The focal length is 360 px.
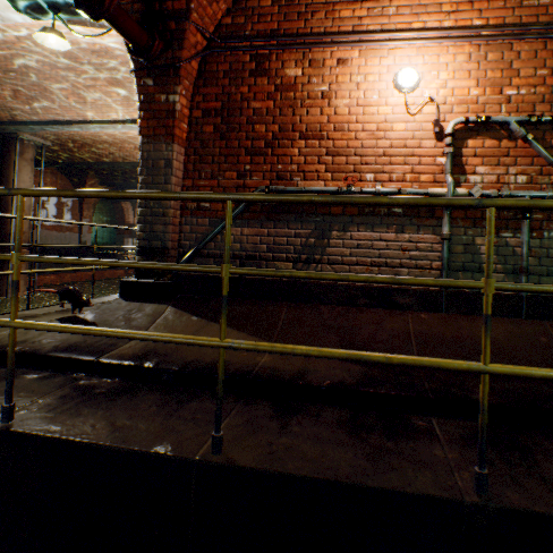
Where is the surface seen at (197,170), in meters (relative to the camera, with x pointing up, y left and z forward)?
(1.26, 0.92, 4.26)

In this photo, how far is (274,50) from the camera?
3.92 meters

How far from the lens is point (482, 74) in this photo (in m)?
3.46

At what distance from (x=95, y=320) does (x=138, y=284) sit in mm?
550

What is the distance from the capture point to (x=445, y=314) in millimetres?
3567

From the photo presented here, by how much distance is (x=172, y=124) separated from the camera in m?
4.05

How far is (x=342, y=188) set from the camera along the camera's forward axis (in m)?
3.78

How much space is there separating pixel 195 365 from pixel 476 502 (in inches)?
78.8

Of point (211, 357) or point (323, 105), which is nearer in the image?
point (211, 357)

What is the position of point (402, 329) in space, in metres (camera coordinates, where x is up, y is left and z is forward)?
(-0.49, -1.21, 3.44)

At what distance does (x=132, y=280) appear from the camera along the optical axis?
4216 mm

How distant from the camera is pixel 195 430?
7.14 ft

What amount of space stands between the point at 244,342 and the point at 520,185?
10.9ft

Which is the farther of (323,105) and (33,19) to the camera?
(33,19)

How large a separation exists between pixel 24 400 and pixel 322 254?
2772 mm

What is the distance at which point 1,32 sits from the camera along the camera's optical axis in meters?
6.28

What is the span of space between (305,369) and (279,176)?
86.7 inches

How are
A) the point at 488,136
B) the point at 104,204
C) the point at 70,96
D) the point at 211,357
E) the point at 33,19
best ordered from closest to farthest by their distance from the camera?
the point at 211,357
the point at 488,136
the point at 33,19
the point at 70,96
the point at 104,204

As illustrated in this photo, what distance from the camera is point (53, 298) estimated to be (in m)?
18.3

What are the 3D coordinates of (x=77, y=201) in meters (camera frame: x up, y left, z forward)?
(4.54, 11.66, 21.94)

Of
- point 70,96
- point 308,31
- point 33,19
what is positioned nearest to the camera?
point 308,31

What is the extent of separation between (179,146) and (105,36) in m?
4.01

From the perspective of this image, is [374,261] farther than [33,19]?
No
